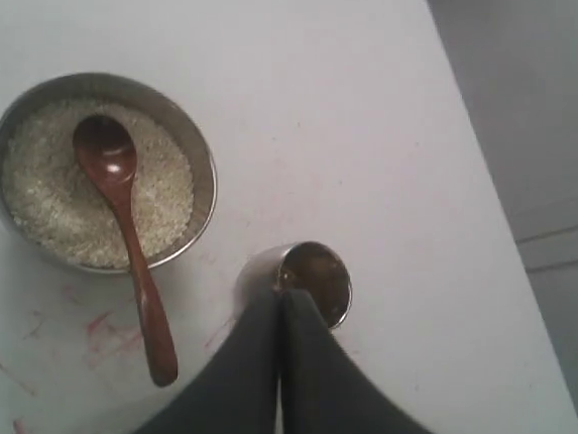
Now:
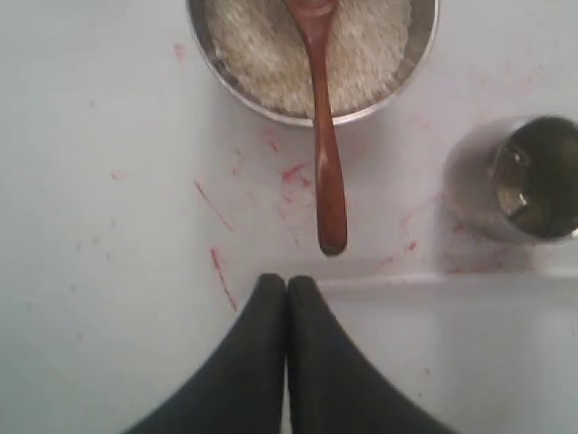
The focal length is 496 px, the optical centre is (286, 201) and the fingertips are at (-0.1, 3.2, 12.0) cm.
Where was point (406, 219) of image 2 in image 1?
[209, 343]
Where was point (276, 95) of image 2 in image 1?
[82, 252]
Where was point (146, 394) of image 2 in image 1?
out of view
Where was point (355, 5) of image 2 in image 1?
[146, 174]
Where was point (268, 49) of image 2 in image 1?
[71, 215]
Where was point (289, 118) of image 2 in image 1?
[100, 270]
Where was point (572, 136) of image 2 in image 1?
[321, 253]
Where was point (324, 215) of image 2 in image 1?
[154, 350]
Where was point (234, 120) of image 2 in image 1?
[31, 283]
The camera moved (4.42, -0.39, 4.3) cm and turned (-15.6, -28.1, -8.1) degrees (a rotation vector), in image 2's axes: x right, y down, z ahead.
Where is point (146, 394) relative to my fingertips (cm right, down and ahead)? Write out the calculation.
Match in image 1: out of view, so can't triangulate
Estimated depth ≈ 32.3 cm
Right of the camera = (x - centre x) · depth / focal length = (146 - 286) · 32.3 / 496 = -9.1 cm
Down from the camera = (y - centre y) · depth / focal length = (394 - 201) · 32.3 / 496 = 12.6 cm
From the fingertips = (right, down, depth) - fingertips = (-9.1, 12.6, 32.3) - (-0.1, 3.2, 12.0) = (-9.0, 9.4, 20.3) cm
Would the fingertips close on that exact spot? no
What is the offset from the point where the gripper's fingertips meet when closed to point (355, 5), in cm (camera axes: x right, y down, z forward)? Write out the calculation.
Match in image 1: (146, 174)
Lens distortion: small
Corrected for the turn = (146, 174) rotated by (15.6, 28.1, 8.1) degrees = (410, 29)
Parallax in x = 410 - 355 = 55 px
Pixels from centre = 410 - 286 = 124 px
Depth = (focal length · move right - pixels from centre · move ahead) / parallax = (496 · 4.42 - 124 · 4.3) / 55 = (2192.32 - 533.2) / 55 = 1659.12 / 55 = 30.2 cm
Right of the camera = (x - centre x) · depth / focal length = (355 - 286) · 30.2 / 496 = 4.2 cm
Down from the camera = (y - centre y) · depth / focal length = (5 - 201) · 30.2 / 496 = -11.9 cm
From the fingertips = (right, down, depth) - fingertips = (4.2, -11.9, 30.2) - (-0.1, 3.2, 12.0) = (4.3, -15.1, 18.2) cm
Would the fingertips close on that exact spot? no
